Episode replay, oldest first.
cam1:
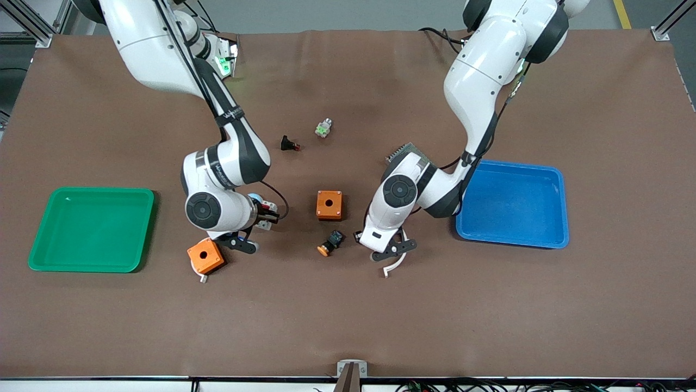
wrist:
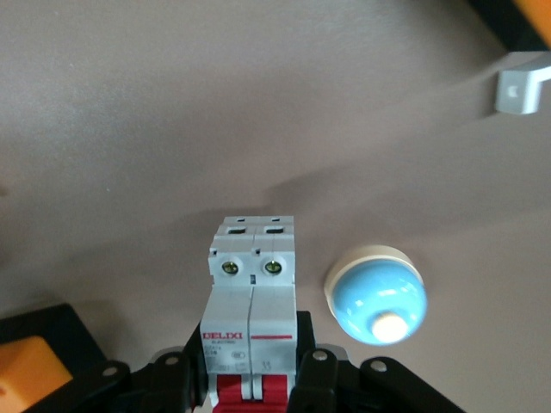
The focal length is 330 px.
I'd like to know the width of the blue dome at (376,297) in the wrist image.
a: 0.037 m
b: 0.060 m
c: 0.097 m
b

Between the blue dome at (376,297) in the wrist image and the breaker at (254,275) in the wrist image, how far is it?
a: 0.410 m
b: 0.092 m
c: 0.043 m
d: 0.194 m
b

